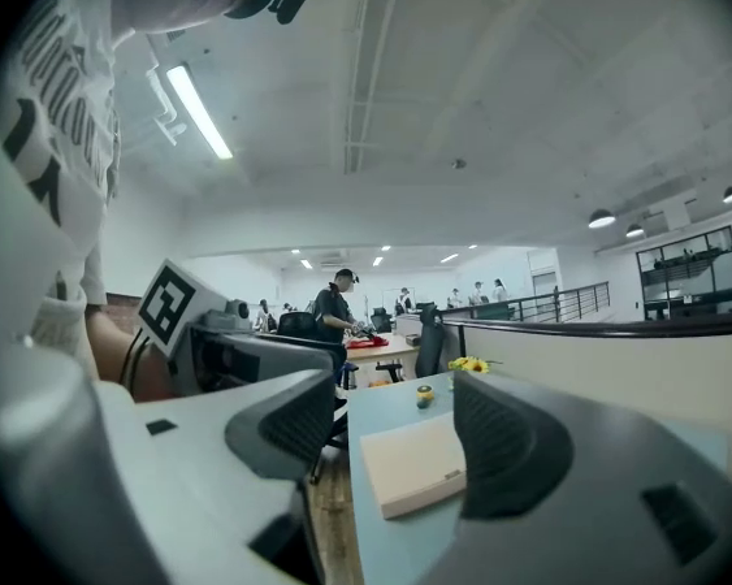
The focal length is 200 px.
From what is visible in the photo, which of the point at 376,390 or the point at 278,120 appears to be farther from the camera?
the point at 278,120

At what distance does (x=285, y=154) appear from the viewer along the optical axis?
2.434 meters

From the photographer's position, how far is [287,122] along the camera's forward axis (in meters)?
1.895

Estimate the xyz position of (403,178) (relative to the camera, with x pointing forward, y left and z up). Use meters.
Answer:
(2.977, -0.614, 1.959)

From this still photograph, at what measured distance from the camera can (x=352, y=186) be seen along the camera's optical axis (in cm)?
292.6

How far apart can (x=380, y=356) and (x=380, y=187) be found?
2620mm

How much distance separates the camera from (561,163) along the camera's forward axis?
208.3 centimetres

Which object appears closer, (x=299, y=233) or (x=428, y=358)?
(x=428, y=358)

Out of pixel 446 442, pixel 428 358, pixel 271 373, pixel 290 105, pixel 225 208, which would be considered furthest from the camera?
pixel 225 208

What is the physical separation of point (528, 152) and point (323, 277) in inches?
223.54

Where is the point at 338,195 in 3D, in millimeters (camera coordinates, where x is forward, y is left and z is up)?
(2907, 467, 1537)

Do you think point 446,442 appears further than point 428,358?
No

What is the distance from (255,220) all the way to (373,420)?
3177 millimetres

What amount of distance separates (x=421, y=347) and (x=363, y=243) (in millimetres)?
1902

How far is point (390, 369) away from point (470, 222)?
9.657ft

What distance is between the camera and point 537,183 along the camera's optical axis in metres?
2.773

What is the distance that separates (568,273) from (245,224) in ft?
24.445

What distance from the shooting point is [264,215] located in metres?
2.808

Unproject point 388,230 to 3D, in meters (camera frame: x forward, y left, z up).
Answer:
(2.991, -0.342, 0.986)

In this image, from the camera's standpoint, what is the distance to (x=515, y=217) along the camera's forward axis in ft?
10.368

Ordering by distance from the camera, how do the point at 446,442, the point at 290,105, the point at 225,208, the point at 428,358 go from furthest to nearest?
the point at 225,208, the point at 290,105, the point at 428,358, the point at 446,442

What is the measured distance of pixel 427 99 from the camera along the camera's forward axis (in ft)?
5.395

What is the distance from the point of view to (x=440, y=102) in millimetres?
1657
